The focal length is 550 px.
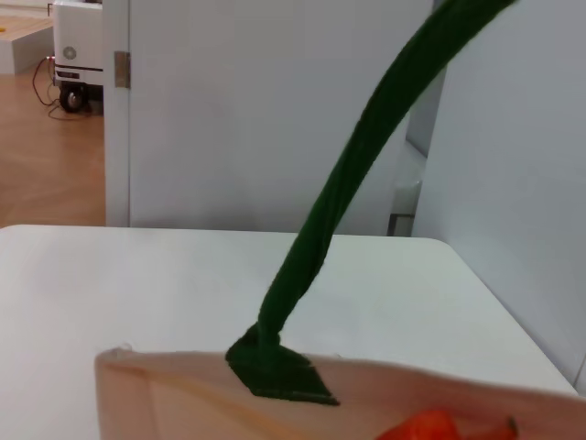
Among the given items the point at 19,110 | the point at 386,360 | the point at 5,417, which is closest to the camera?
the point at 5,417

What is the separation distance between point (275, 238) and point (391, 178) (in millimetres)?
222

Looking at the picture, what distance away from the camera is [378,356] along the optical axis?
0.54 meters

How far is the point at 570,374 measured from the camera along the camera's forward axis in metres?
0.54

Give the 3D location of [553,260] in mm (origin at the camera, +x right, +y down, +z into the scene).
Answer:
(261, 41, 575)

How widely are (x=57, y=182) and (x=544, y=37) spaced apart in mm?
2298

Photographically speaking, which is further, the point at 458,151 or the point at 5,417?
the point at 458,151

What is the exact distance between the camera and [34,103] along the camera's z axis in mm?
3584

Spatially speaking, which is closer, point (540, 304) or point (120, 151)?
point (540, 304)

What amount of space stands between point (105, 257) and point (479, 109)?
49.9 centimetres

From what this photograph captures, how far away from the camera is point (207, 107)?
2.453 feet

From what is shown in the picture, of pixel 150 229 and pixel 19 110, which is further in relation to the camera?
pixel 19 110

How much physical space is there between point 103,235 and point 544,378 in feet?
1.75

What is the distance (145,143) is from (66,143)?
8.046 feet

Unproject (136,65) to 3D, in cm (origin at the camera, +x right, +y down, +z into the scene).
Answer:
(-20.7, -19.8, 71.1)

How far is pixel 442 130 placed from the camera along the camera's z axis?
2.648ft

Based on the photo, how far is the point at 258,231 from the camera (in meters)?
0.83

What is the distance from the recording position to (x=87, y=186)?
2461 millimetres

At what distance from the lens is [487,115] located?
69.4 centimetres

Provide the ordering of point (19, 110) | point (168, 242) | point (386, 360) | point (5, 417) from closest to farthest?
1. point (5, 417)
2. point (386, 360)
3. point (168, 242)
4. point (19, 110)

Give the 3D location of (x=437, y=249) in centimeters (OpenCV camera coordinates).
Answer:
(19.1, 3.9, 76.9)

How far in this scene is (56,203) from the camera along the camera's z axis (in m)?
2.27

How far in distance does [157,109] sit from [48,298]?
288mm
